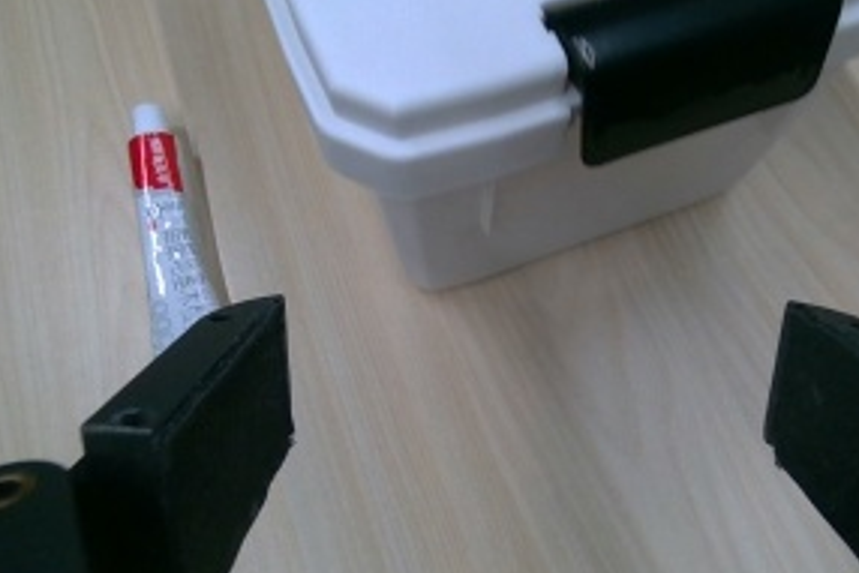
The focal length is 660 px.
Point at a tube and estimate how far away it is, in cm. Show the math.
Pixel: (181, 289)
Edge pixels: (138, 229), (192, 223)
Size in the image = sqrt((192 - 138)**2 + (229 - 223)**2) = 54 px
Actual size ~ 2.1 cm
Distance = focal length * actual size / size in the image = 660 * 2.1 / 54 = 25.7 cm
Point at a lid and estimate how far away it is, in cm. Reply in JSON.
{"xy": [427, 61], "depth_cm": 14.0}
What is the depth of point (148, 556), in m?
0.07
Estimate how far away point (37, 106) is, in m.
0.30
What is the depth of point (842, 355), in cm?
8.2
